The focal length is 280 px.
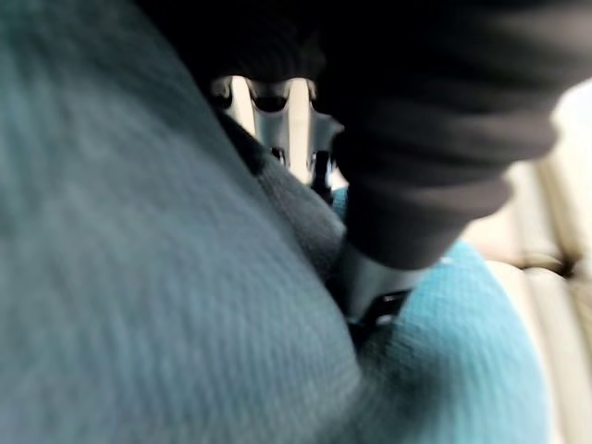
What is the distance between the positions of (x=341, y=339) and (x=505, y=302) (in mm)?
60

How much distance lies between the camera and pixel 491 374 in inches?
3.16

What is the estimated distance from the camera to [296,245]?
0.304 ft

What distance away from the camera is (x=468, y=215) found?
0.066m

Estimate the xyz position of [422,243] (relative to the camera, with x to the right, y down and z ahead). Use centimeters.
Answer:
(3.1, 0.4, 7.5)

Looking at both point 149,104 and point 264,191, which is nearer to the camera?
point 149,104

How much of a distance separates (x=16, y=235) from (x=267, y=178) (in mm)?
71

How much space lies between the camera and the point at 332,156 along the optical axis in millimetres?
82

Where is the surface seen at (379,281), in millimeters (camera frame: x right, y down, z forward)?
(24, 16, 87)

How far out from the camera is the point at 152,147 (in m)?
0.062

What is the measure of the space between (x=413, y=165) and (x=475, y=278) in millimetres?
63

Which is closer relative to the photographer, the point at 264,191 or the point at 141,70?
the point at 141,70

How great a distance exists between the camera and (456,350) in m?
0.084

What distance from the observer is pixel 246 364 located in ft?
0.215

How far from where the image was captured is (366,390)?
3.41 inches

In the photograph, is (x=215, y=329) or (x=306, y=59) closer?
(x=215, y=329)

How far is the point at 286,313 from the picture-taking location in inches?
2.96

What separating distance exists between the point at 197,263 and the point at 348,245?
0.150 ft

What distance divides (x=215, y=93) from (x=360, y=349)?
0.107 m

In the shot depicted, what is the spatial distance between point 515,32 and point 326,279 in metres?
0.078

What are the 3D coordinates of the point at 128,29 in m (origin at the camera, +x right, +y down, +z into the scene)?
(-0.044, -0.050, 0.069)
